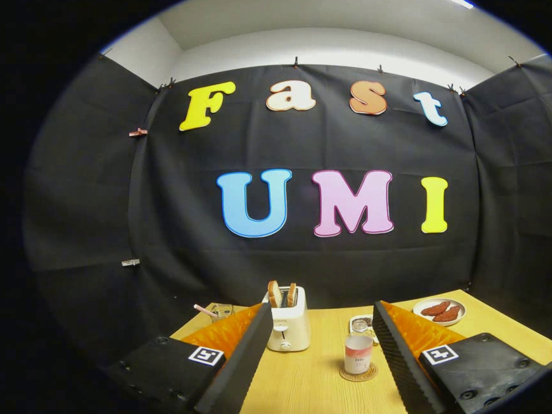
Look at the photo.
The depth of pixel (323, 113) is 82.9 cm.
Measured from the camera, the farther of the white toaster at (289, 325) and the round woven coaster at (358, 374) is the white toaster.
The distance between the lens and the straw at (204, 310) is 52.1 cm.
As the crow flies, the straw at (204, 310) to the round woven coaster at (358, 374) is 45.4 cm.
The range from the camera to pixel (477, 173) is 75.8 cm.
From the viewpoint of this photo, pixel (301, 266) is 78.0 cm away.
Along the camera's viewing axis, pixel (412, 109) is 81.0 cm out.
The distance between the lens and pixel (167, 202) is 84.2 cm.
